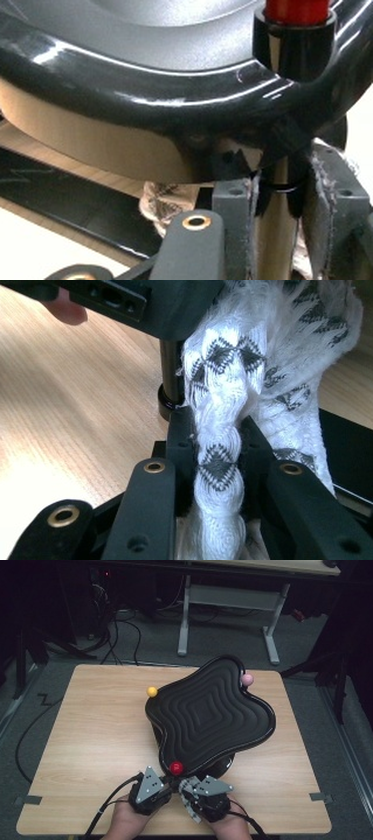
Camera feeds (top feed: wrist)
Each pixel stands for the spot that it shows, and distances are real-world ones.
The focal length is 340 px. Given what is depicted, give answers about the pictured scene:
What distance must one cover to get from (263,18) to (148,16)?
0.089 metres

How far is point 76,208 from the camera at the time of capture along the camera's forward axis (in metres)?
0.190

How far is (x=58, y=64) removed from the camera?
0.279 ft

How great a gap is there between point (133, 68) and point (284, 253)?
7.1cm

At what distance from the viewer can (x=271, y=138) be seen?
0.248 ft

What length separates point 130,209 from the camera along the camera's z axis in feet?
0.606

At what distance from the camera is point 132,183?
0.202 metres

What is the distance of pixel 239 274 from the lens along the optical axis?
3.08 inches

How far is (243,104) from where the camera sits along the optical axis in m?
0.073

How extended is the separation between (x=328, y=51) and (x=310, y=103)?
0.038 feet

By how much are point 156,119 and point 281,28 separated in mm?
33

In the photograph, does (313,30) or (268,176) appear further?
(268,176)

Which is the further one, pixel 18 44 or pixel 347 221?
pixel 18 44

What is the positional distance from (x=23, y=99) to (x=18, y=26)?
0.019m

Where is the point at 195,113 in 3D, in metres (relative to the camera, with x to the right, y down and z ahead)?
(0.002, -0.006, 0.075)

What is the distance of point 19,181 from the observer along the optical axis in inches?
8.21

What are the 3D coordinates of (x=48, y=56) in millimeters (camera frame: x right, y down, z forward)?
(-32, -20, 86)

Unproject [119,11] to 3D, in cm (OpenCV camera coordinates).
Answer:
(-2.8, -5.6, 15.6)

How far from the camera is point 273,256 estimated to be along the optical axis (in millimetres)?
103
